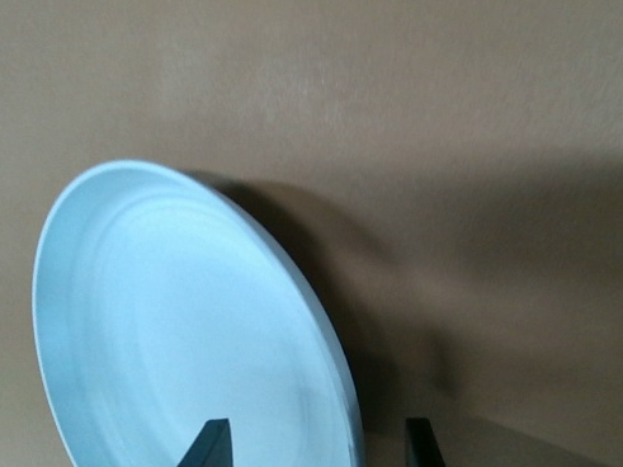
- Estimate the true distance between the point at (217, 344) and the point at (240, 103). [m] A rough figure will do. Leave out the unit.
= 0.10
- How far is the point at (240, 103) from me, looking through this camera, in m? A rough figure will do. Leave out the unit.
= 0.20
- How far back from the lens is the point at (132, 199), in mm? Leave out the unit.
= 224
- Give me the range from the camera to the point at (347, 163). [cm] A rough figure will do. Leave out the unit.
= 17
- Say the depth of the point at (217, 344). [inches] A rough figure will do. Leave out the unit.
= 9
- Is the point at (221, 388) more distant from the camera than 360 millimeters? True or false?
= False
